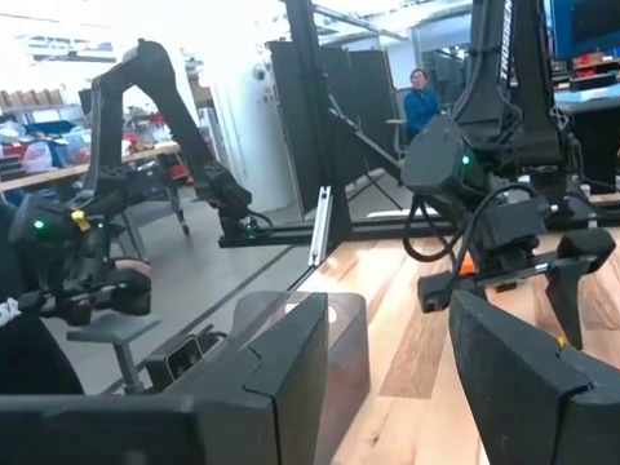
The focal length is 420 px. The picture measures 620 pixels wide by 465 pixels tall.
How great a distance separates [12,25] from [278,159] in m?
2.81

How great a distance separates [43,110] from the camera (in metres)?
4.42

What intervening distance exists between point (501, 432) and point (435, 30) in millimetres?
5001

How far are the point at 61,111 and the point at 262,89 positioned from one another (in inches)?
81.15

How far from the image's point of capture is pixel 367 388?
0.36 meters

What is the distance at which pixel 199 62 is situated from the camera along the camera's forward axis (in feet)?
14.46

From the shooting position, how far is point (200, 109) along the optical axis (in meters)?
4.59

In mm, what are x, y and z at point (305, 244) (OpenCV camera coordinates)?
(-6, 24, 815)

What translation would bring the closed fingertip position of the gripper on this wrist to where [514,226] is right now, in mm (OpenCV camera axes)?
(156, -24, 239)

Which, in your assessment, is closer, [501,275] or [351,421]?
[351,421]

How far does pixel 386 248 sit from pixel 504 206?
357mm

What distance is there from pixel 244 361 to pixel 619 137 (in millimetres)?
1127

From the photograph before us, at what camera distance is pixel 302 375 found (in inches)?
3.12

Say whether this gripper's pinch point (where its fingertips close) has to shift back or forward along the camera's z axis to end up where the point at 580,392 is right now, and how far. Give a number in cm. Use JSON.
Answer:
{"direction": "back", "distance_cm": 5.1}

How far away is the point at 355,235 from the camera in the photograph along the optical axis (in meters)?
0.77

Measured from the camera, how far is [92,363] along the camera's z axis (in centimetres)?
233.1

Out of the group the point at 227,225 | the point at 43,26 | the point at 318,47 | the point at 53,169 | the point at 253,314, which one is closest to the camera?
the point at 253,314

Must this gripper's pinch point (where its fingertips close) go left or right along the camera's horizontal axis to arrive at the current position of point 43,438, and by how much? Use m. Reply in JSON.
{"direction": "left", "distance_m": 0.044}

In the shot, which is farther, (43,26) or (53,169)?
(43,26)

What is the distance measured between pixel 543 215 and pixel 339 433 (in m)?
0.24

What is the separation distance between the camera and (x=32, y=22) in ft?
14.24

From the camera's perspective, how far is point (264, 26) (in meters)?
4.45

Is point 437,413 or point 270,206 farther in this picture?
point 270,206

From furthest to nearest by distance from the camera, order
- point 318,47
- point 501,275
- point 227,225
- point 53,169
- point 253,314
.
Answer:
point 53,169
point 227,225
point 318,47
point 253,314
point 501,275

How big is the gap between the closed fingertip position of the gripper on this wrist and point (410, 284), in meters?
0.46

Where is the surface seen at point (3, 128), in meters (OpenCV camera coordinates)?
(-2.594, -0.885, 3.819)

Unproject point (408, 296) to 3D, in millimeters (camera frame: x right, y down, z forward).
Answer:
(126, 81, 523)
